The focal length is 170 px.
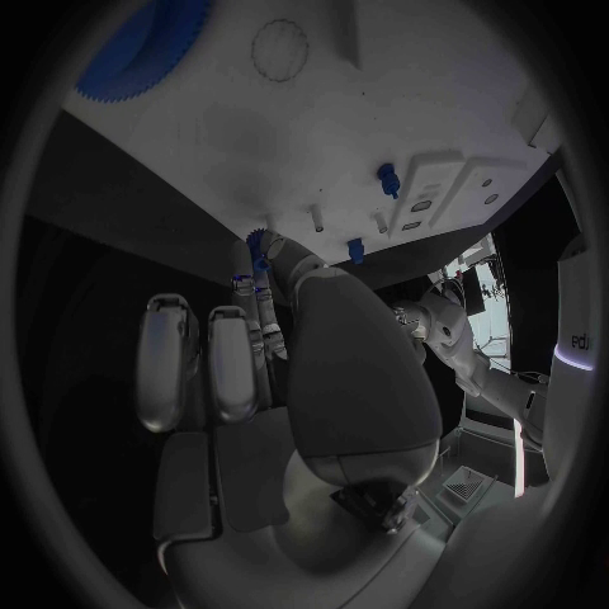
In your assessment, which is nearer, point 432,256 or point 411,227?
point 411,227

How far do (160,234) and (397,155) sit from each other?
0.22m

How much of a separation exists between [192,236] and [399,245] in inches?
12.36

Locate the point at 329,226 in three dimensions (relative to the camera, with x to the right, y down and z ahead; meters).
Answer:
(0.033, -0.070, 0.185)

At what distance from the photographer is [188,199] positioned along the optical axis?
0.11m

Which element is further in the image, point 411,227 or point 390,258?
point 390,258

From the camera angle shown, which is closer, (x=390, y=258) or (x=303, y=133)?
(x=303, y=133)

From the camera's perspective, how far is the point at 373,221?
187mm

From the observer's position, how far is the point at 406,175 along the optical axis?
0.12 meters

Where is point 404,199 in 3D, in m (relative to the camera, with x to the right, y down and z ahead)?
(0.103, -0.082, 0.140)

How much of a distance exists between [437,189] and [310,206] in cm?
12.9

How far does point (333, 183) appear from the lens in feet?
0.41

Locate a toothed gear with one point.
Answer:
(126, 52)

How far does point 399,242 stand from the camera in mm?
251

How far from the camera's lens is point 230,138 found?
0.247ft

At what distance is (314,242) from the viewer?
21.7 cm

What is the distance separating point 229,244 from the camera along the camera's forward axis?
18.0 centimetres

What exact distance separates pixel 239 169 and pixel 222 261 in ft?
0.45
